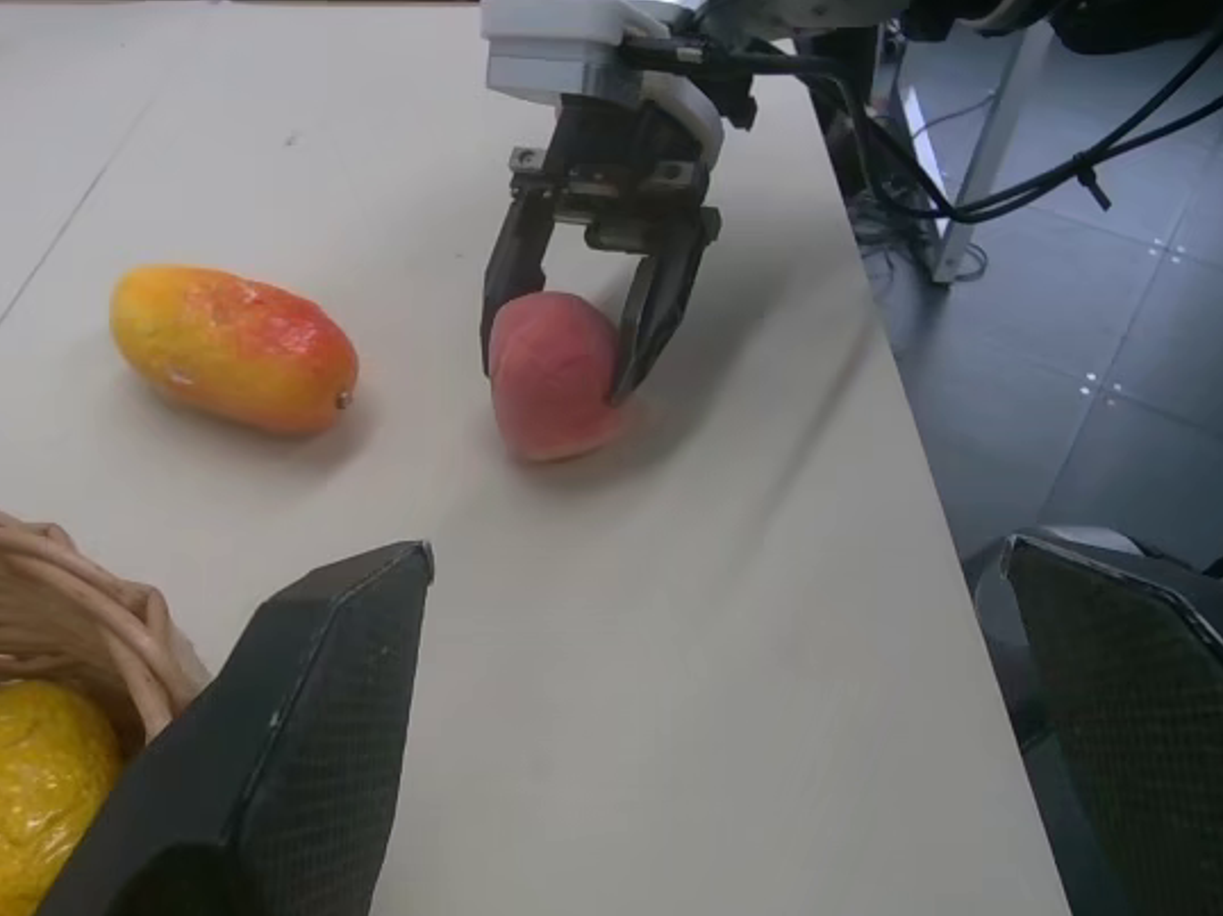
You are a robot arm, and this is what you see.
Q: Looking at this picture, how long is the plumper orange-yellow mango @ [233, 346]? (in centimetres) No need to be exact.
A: Maybe 10 centimetres.
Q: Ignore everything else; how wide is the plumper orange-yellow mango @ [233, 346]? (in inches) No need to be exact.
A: Best guess: 2 inches.
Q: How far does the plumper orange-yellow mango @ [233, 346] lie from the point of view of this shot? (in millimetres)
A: I'd say 324 millimetres.
